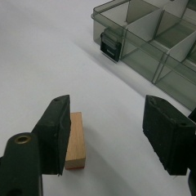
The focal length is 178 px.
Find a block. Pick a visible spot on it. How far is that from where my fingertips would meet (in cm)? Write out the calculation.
Where the fingertips would meet: pixel (106, 108), depth ≈ 11.2 cm
Block: pixel (75, 141), depth ≈ 12.0 cm
Forward = object depth - fingertip depth = 12.0 - 11.2 = 0.8 cm
Right of the fingertips ≈ -2.0 cm
Down from the fingertips ≈ 2.3 cm
Distance = √(forward² + right² + down²) = √(0.8² + (-2.0)² + 2.3²) = 3.2 cm
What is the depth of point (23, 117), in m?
0.159
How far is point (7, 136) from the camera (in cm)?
14.8
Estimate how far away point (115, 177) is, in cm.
13.1
